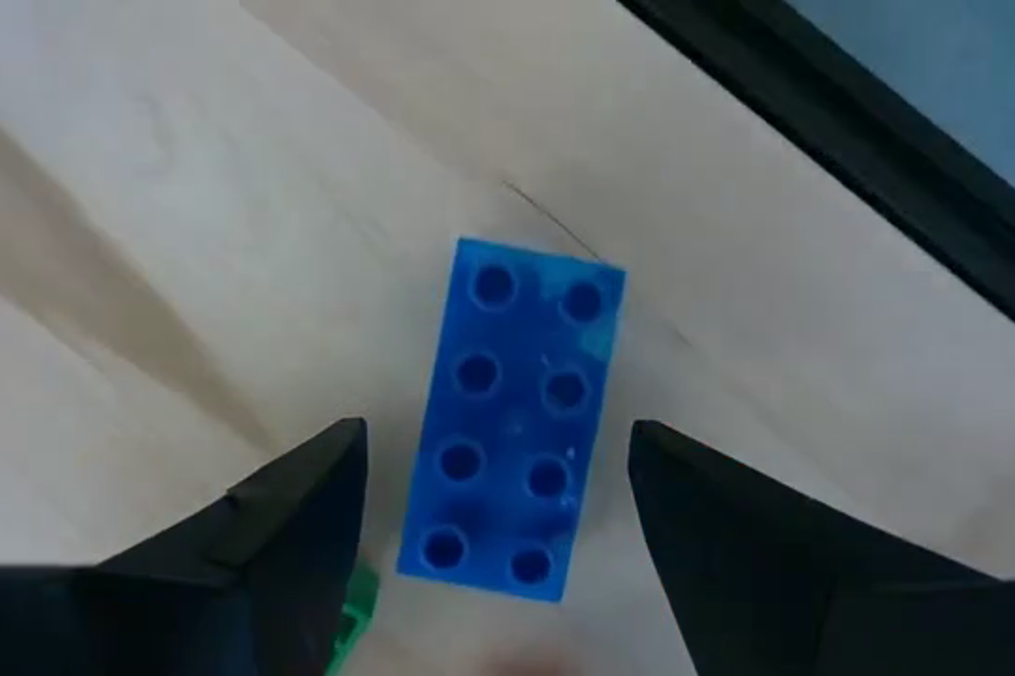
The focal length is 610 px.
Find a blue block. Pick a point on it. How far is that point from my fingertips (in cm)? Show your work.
Where the fingertips would meet: at (510, 451), depth ≈ 11.0 cm
Blue block: at (516, 418), depth ≈ 11.3 cm
Forward = object depth - fingertip depth = 11.3 - 11.0 = 0.3 cm
Right of the fingertips ≈ 0.2 cm
Down from the fingertips ≈ -0.5 cm
Straight-line distance = sqrt(forward^2 + right^2 + down^2) = sqrt(0.3^2 + 0.2^2 + (-0.5)^2) = 0.6 cm
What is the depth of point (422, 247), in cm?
14.1
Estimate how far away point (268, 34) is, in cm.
13.9
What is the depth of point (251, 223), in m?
0.140
